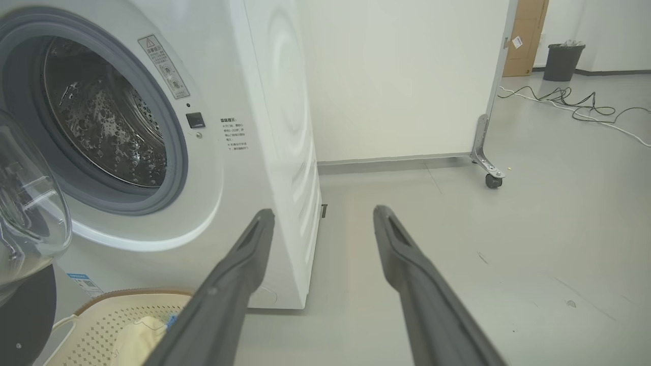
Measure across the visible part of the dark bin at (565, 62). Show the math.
Actual span: about 22.6 cm
Opposite edges: (547, 59), (576, 64)
Span in the image = sqrt((576 - 547)^2 + (64 - 59)^2) = 29 px
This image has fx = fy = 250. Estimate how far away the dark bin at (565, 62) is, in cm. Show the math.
Distance from the camera = focal length * actual span / span in the image = 250 * 22.6 / 29 = 194.8 cm
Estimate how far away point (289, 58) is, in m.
0.481
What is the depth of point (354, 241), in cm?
75.2
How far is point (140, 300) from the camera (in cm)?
51.5
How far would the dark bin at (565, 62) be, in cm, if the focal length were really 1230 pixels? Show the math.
Distance from the camera = focal length * actual span / span in the image = 1230 * 22.6 / 29 = 958.6 cm
